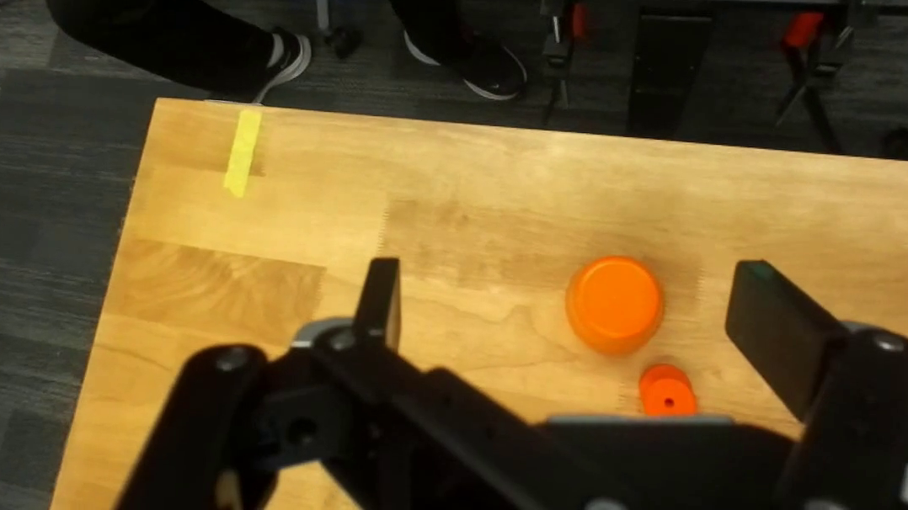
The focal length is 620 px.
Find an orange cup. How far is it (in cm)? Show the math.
Pixel: (616, 296)
Edge pixels: (571, 326), (657, 284)
Apparent span = √((657 − 571)² + (326 − 284)²) = 96 px
Actual span ≈ 6.9 cm
Depth = focal length × actual span ÷ apparent span = 620 × 6.9 ÷ 96 = 44.6 cm
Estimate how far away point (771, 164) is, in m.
0.49
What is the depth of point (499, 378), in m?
0.51
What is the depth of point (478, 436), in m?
0.08
